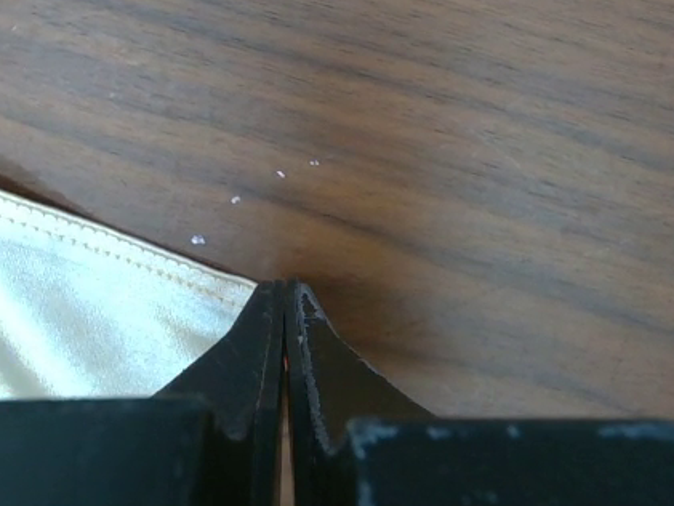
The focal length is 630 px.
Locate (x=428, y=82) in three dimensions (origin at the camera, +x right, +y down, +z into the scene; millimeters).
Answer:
(21, -40, 147)

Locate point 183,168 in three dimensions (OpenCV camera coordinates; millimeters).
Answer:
(-38, -21, 152)

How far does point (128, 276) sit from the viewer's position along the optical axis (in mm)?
157

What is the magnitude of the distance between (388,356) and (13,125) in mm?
111

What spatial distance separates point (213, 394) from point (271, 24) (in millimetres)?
96

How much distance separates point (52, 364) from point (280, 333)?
0.274 ft

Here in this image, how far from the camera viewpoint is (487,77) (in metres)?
0.15

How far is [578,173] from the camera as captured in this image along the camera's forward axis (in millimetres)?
151

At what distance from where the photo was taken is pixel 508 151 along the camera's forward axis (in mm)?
150

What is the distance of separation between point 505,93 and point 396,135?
0.03m

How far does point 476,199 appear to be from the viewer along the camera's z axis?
0.15 m

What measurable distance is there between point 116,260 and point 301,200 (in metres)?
0.05

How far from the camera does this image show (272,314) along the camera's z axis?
0.12 metres

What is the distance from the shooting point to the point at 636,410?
0.16m

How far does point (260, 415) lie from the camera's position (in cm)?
7.5

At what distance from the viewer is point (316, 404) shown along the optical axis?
0.08 metres

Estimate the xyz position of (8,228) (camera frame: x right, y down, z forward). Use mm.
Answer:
(-84, -6, 154)

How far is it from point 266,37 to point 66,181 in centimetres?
6.2
